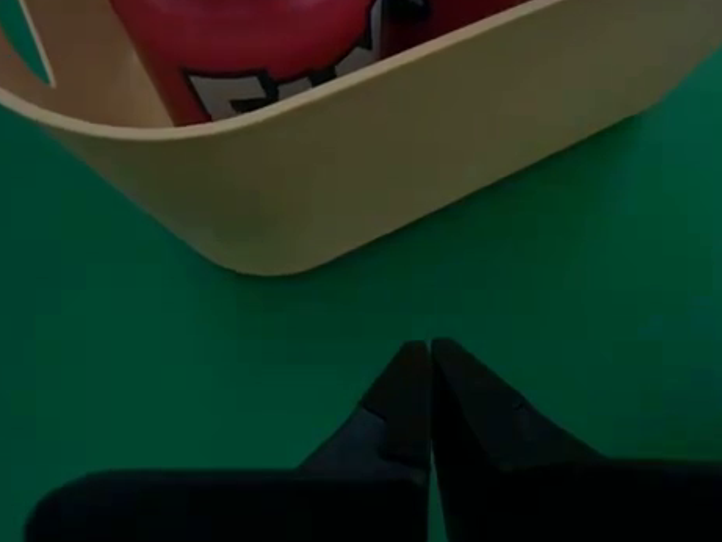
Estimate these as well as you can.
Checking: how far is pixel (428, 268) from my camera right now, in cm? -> 20.9 cm
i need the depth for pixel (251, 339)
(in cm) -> 19.7 cm
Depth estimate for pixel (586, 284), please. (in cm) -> 20.8 cm
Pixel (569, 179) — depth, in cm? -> 22.6 cm
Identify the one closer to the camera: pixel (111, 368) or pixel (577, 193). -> Pixel (111, 368)
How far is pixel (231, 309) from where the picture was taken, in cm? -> 20.2 cm
